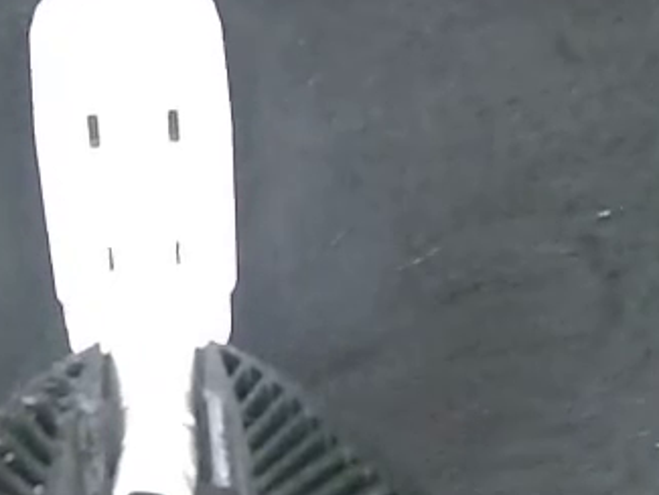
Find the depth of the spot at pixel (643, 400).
It's about 19.9 cm away.

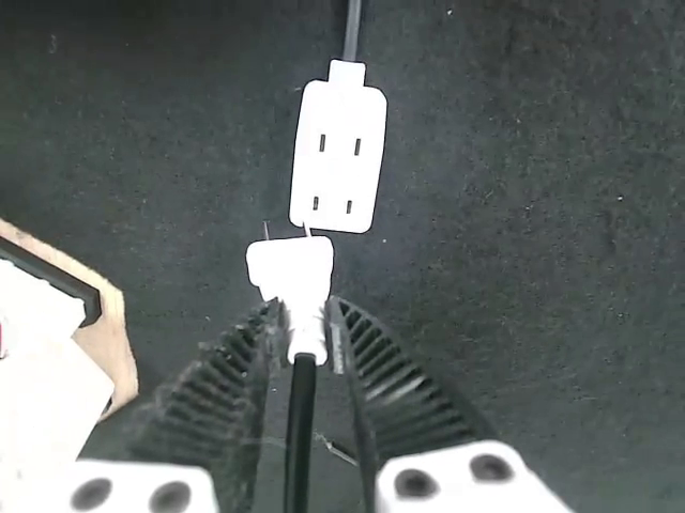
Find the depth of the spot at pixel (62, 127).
It's about 17.1 cm away.

